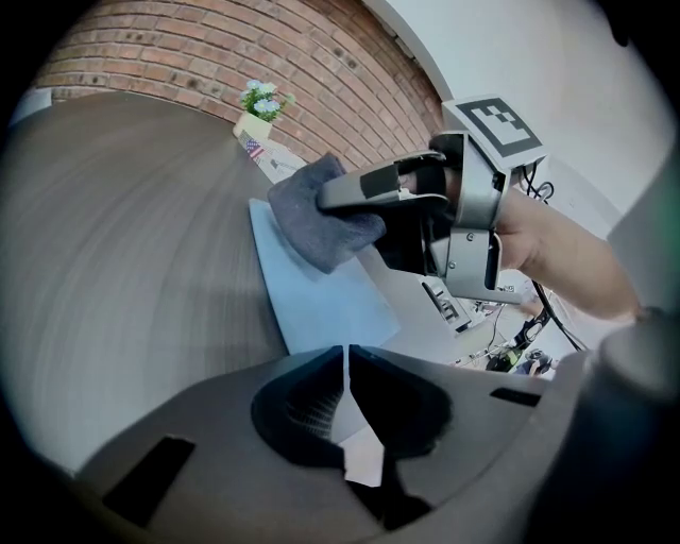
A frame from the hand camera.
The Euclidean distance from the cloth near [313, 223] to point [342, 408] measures 15.0 cm.
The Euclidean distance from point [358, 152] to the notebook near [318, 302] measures 77.4 cm.
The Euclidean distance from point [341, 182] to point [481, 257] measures 11.8 cm.
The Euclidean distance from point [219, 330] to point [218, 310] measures 1.5 cm.
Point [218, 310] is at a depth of 9.1 cm.
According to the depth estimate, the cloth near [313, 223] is 12.9 cm from the camera.
